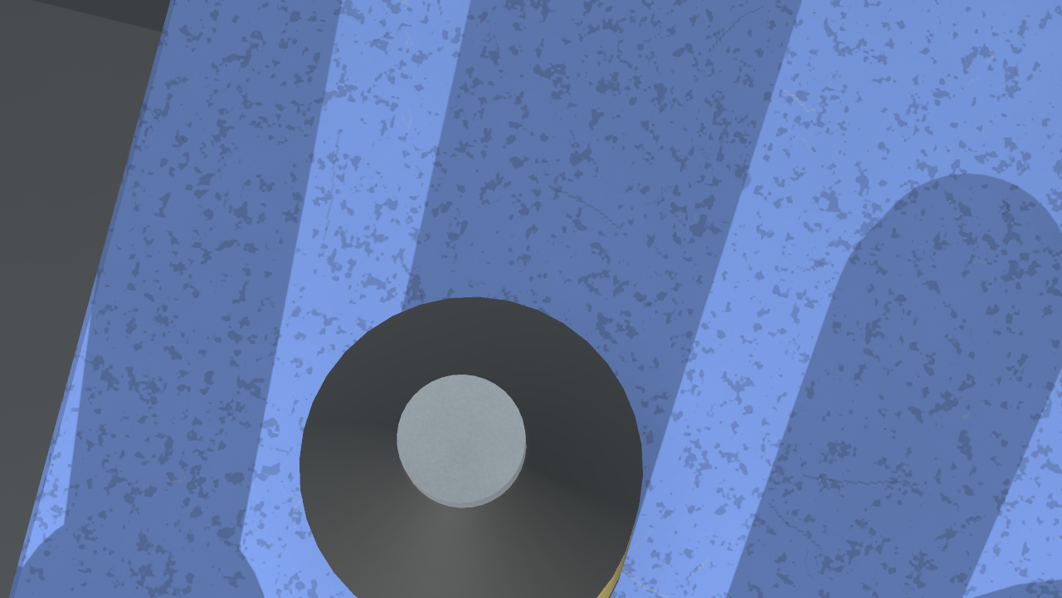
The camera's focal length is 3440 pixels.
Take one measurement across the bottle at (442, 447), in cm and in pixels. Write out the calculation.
Actual size ≈ 8.7 cm
Endpoints: (301, 447), (641, 447)
Size in the image = 641 − 301 = 340 px
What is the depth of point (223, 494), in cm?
111.1
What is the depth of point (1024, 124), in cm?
112.4
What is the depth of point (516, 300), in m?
1.119
